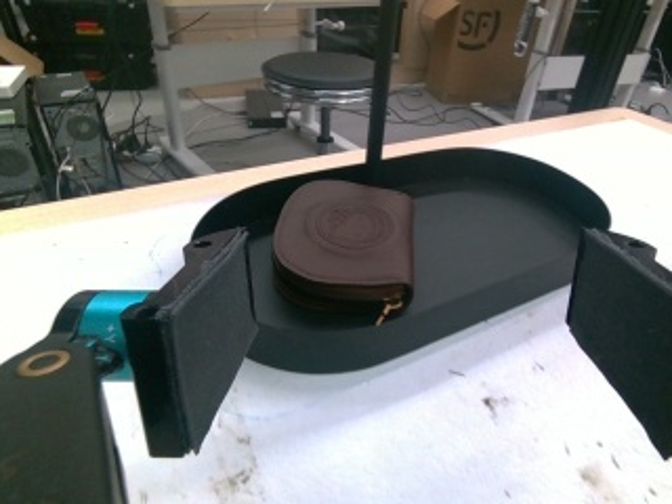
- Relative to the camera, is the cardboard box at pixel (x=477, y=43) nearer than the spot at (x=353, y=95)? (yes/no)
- No
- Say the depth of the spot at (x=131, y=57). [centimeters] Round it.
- 233 cm
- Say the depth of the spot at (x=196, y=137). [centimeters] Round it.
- 202 cm
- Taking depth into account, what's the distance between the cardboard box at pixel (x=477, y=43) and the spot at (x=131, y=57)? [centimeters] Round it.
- 174 cm
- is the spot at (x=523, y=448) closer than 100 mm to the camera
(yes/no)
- No
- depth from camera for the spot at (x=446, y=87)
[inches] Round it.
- 96 in
